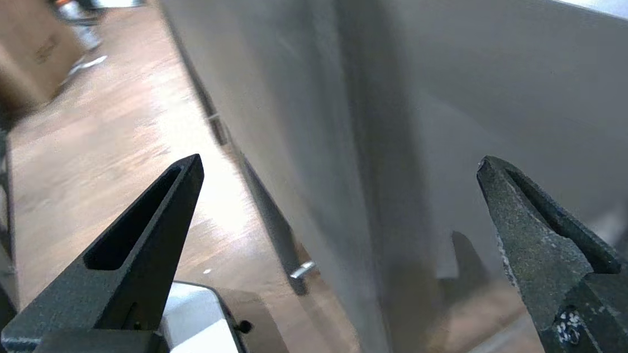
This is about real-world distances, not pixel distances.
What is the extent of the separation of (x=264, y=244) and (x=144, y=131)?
604mm

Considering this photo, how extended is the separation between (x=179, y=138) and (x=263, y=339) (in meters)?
0.699

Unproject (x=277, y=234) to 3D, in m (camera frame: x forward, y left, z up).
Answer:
(0.673, 0.067, -0.109)

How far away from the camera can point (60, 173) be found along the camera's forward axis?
3.751ft

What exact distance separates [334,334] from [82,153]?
991 mm

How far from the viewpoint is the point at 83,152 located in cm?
118.9

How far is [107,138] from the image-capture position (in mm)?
1207

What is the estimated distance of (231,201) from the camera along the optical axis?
107.2 centimetres

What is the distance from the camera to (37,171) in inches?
46.28

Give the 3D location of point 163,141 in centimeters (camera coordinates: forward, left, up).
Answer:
(115.8, 48.1, 11.4)

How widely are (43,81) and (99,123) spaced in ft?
0.941

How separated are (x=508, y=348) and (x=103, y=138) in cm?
128.6

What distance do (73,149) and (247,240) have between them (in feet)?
2.356

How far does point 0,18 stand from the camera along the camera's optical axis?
121.4cm

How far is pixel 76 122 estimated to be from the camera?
1.308 m

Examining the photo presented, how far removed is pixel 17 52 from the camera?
3.947 ft

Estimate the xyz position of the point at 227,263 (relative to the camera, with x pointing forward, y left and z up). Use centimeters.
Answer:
(94.3, 22.5, -22.8)

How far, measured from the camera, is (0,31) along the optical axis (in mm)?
1199
